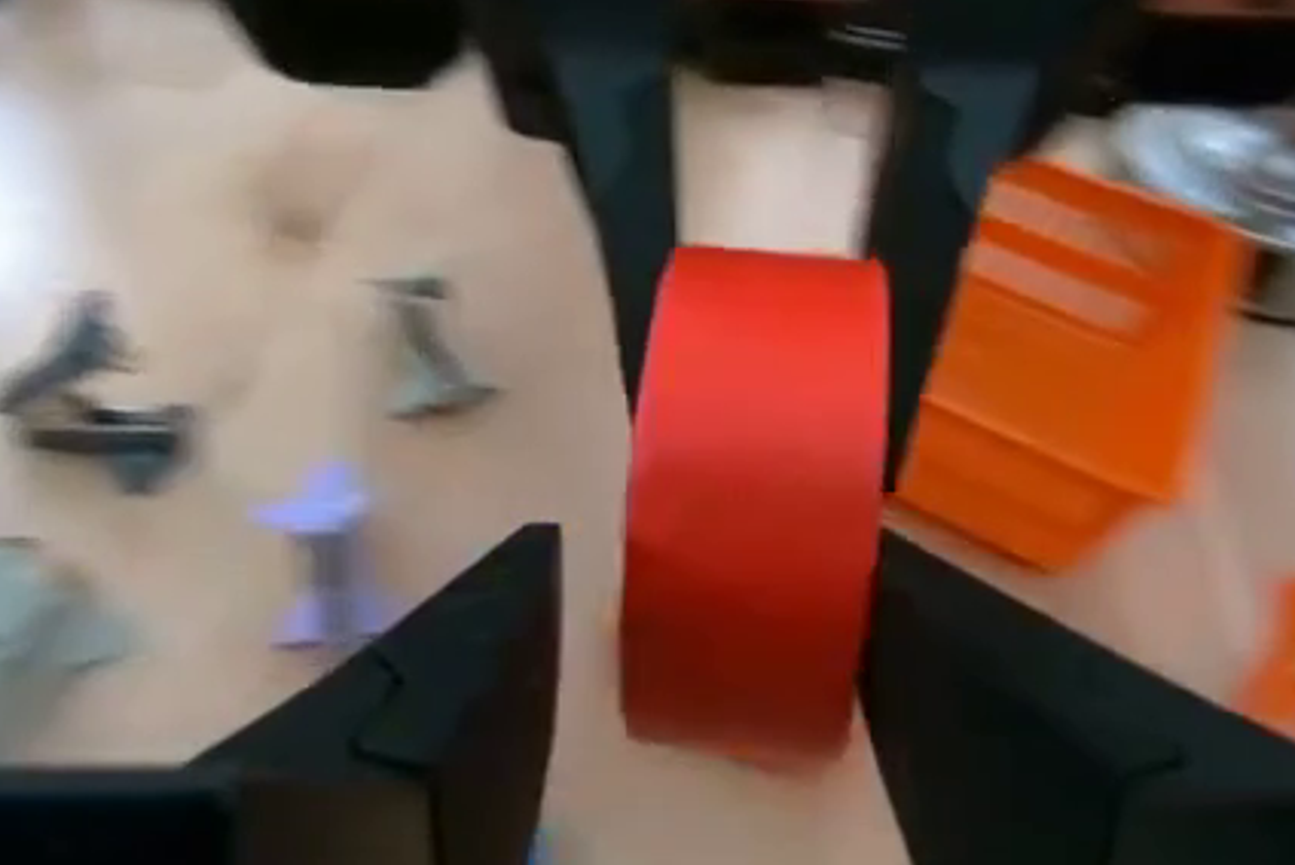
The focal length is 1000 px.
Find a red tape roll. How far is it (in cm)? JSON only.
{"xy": [758, 423], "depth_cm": 9.4}
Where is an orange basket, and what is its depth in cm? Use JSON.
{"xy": [1070, 380], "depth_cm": 36.7}
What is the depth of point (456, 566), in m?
0.289
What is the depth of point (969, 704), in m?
0.076
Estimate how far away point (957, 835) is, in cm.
7.9
